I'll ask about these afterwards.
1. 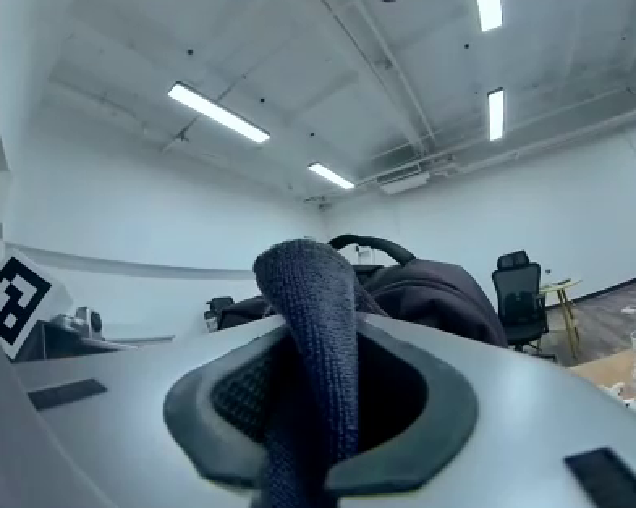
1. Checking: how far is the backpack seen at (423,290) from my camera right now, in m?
0.18m
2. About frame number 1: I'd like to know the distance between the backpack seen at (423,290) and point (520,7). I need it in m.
3.79m
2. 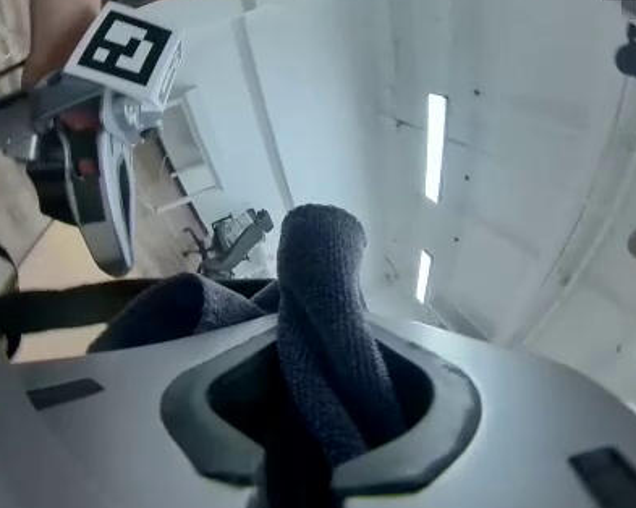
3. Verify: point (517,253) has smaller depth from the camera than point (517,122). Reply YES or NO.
NO
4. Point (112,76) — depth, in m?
0.10m
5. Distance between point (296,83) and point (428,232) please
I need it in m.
3.05m
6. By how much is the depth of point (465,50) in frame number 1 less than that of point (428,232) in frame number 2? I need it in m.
1.73m
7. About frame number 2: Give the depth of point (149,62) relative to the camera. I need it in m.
0.11m
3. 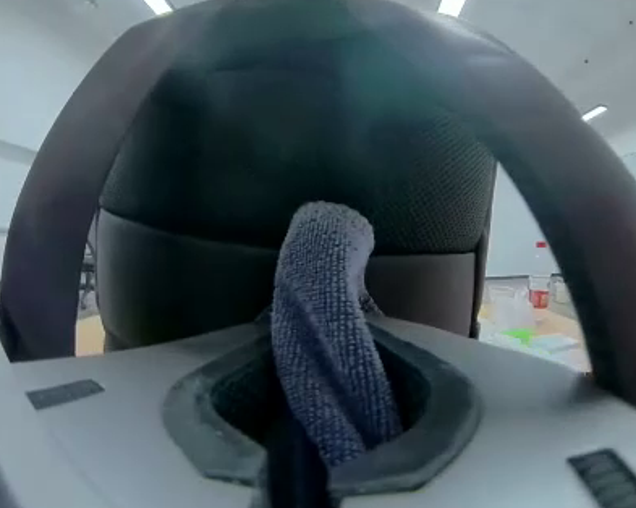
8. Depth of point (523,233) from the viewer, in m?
4.26m
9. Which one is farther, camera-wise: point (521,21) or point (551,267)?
point (551,267)
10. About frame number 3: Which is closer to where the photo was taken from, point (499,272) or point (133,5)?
point (133,5)
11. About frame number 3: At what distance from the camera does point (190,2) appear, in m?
1.68m
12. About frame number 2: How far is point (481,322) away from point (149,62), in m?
4.69m
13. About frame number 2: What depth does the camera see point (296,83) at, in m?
2.60m
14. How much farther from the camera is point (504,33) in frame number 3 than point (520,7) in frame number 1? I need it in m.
0.55m
